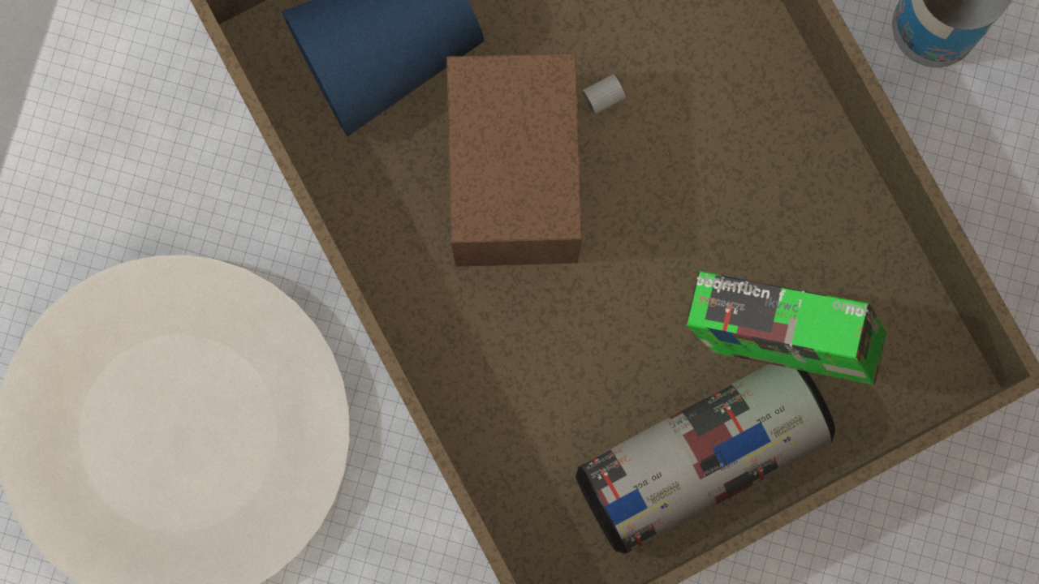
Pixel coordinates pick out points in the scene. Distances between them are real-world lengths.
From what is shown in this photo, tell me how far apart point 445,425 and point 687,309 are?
14.8 centimetres

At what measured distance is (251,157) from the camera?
1.262 m

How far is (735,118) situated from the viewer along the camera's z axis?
126.2cm

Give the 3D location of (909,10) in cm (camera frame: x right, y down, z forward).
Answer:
(21.0, -15.2, 122.0)

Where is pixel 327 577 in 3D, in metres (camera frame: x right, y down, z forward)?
(-0.105, 0.156, 1.232)

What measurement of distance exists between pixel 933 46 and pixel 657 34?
154mm

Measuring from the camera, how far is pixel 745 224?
125.5 centimetres

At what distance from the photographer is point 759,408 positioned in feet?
3.901

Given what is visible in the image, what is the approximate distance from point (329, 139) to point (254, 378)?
139mm

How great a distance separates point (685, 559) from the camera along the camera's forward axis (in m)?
1.230

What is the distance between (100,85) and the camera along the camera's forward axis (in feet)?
4.158

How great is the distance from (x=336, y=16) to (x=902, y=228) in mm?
334

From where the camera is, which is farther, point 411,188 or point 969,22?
point 411,188

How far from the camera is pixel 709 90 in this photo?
126.5 centimetres

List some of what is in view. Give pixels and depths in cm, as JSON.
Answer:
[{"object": "plate", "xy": [172, 427], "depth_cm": 123.8}, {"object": "cup", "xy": [378, 49], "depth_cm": 119.6}]

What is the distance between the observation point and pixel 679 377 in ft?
4.079

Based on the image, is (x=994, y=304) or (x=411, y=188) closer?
(x=994, y=304)
